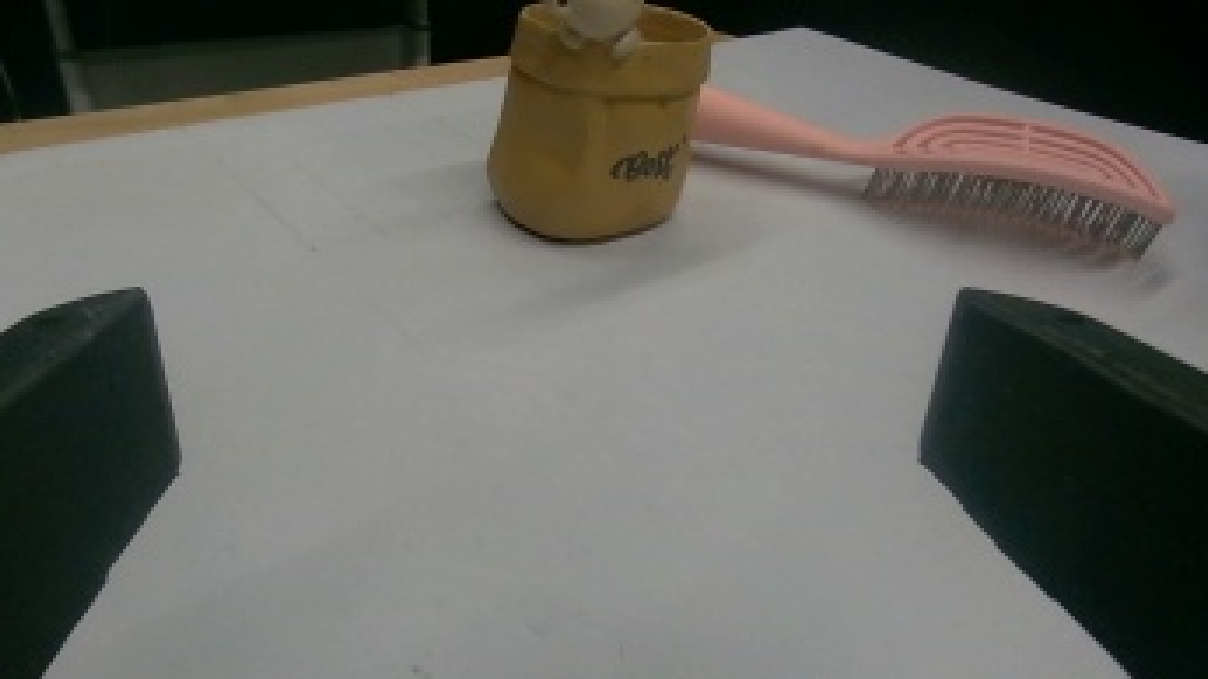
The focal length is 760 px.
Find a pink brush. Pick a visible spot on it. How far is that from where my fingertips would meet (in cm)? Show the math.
Where the fingertips would meet: pixel (546, 332), depth ≈ 10.8 cm
Pink brush: pixel (999, 166), depth ≈ 32.7 cm
Forward = object depth − fingertip depth = 32.7 − 10.8 = 21.9 cm
Right of the fingertips ≈ 20.6 cm
Down from the fingertips ≈ -8.2 cm
Distance = √(forward² + right² + down²) = √(21.9² + 20.6² + (-8.2)²) = 31.2 cm
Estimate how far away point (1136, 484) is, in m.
0.06
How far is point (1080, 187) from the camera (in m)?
0.32
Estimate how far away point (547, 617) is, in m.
0.17
